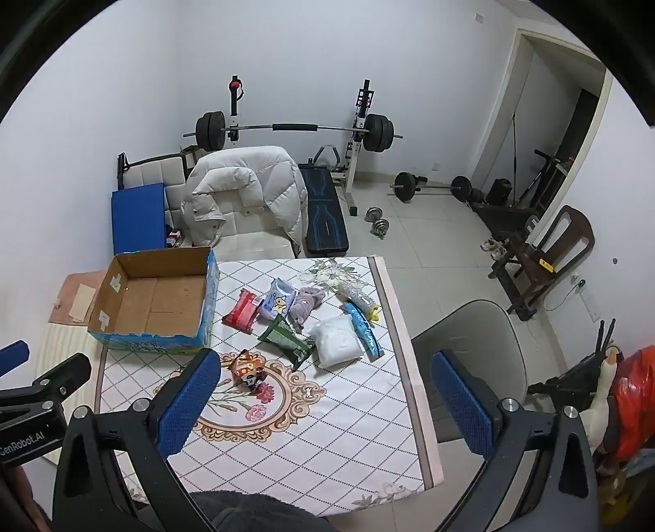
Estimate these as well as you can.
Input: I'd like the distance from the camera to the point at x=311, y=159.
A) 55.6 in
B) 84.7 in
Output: B)
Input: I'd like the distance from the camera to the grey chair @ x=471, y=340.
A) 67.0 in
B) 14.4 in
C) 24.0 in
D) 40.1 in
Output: C)
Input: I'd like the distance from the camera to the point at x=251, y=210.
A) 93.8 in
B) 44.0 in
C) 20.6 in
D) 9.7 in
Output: B)
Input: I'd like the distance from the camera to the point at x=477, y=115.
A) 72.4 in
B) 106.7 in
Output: A)
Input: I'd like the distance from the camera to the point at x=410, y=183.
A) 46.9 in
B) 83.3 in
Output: B)
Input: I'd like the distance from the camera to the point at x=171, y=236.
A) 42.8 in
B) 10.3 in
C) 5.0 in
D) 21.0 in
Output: A)
